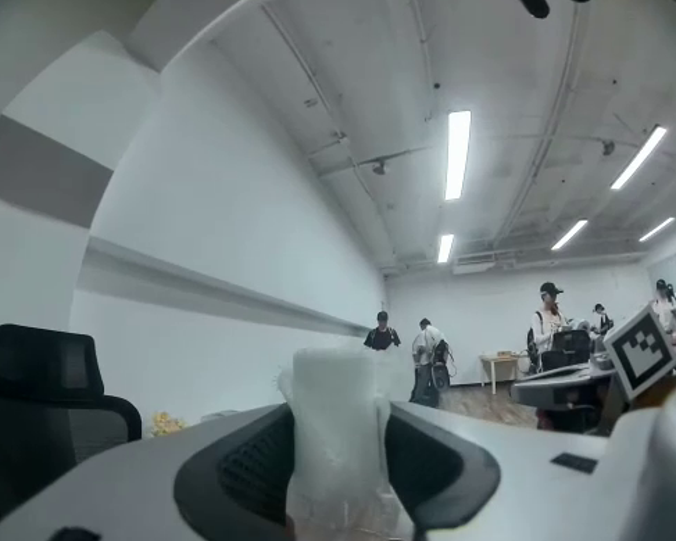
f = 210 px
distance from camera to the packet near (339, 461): 7.7 centimetres.
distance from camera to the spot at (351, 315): 262.6 centimetres.
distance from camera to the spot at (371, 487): 7.1 centimetres.
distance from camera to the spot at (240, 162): 117.6 centimetres.
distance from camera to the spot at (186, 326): 83.5 centimetres.
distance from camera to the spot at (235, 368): 104.0 centimetres.
